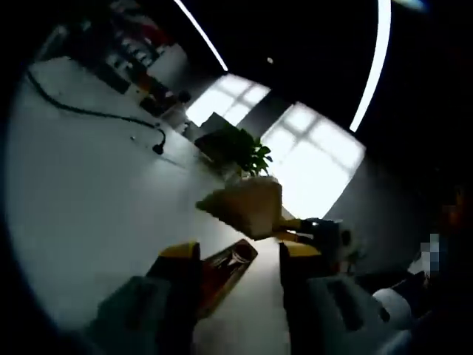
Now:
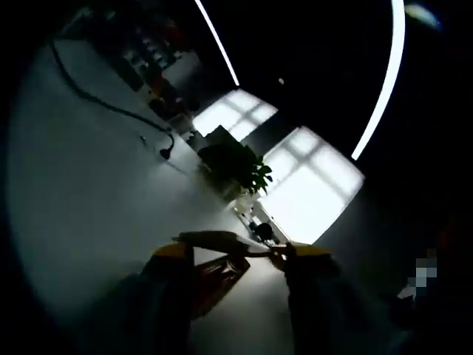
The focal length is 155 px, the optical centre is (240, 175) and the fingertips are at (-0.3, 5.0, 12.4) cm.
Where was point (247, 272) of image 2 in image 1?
[254, 261]
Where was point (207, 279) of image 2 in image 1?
[214, 273]
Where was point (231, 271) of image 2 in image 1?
[238, 262]
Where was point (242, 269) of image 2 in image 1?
[249, 259]
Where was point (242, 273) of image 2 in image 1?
[250, 262]
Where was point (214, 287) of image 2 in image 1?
[221, 281]
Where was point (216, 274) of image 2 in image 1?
[222, 266]
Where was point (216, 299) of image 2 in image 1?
[224, 295]
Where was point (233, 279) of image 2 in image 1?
[240, 270]
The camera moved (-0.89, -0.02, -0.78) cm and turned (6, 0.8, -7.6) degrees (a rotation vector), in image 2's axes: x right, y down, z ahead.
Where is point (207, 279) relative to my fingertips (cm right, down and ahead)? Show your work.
Match in image 1: (214, 273)
Lens distortion: too large to triangulate
Depth: about 16.5 cm
Right of the camera: about -4.4 cm
Down from the camera: about 13.6 cm
From the fingertips = (right, down, depth) - fingertips = (-4.4, 13.6, 16.5) - (-0.3, 5.0, 12.4) = (-4.1, 8.6, 4.1) cm
Between the fingers? no
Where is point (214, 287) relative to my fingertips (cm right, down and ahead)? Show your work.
Match in image 1: (221, 281)
Lens distortion: too large to triangulate
Depth: about 15.9 cm
Right of the camera: about -3.4 cm
Down from the camera: about 14.4 cm
From the fingertips = (right, down, depth) - fingertips = (-3.4, 14.4, 15.9) - (-0.3, 5.0, 12.4) = (-3.1, 9.4, 3.5) cm
Between the fingers? no
